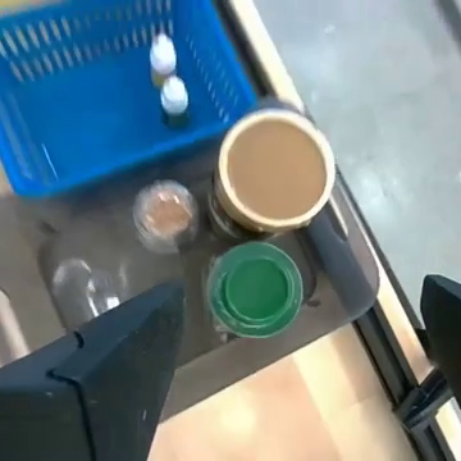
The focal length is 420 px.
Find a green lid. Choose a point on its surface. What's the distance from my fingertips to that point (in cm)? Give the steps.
Where the fingertips would meet: pixel (316, 299), depth ≈ 10.9 cm
Green lid: pixel (255, 279), depth ≈ 19.8 cm
Forward = object depth − fingertip depth = 19.8 − 10.9 = 8.9 cm
Right of the fingertips ≈ -2.0 cm
Down from the fingertips ≈ 0.6 cm
Distance = √(forward² + right² + down²) = √(8.9² + (-2.0)² + 0.6²) = 9.1 cm
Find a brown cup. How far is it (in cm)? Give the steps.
Location: (274, 165)
Edge pixels: (274, 109), (274, 232)
Apparent span = 232 − 109 = 123 px
True span ≈ 6.2 cm
Distance from the camera = focal length × true span / apparent span = 420 × 6.2 / 123 = 21.2 cm
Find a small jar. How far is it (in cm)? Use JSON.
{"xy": [176, 94], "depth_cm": 27.7}
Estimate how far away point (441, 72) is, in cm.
143.2
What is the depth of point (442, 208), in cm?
132.5
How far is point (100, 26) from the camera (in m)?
0.281
